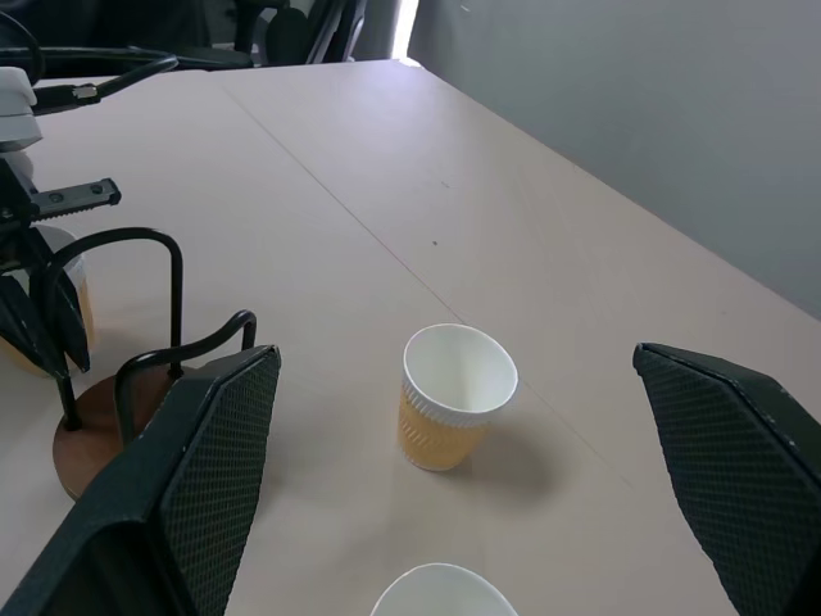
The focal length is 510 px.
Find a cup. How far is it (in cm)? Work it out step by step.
Position in the image: (459, 379)
Endpoints: (452, 468), (464, 326)
Size in the image = √((464 - 452)² + (468 - 326)²) = 143 px
Physical size ≈ 9.6 cm
Depth = focal length × physical size / size in the image = 510 × 9.6 / 143 = 34.2 cm
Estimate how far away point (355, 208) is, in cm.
56.2
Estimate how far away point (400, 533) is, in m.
0.309
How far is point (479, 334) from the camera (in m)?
0.337
